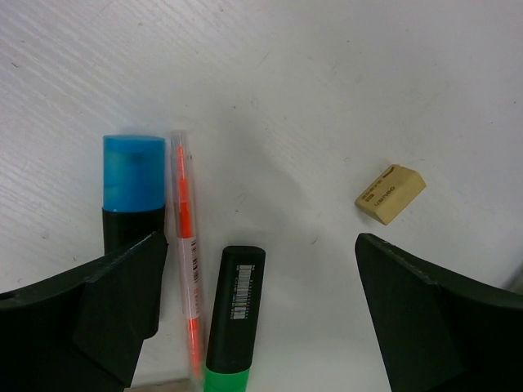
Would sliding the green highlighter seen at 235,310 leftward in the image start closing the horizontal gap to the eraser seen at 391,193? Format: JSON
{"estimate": "no"}
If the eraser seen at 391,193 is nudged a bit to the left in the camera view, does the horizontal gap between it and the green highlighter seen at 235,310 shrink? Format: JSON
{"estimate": "yes"}
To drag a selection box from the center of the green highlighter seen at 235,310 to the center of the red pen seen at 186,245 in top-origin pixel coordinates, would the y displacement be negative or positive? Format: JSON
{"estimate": "negative"}
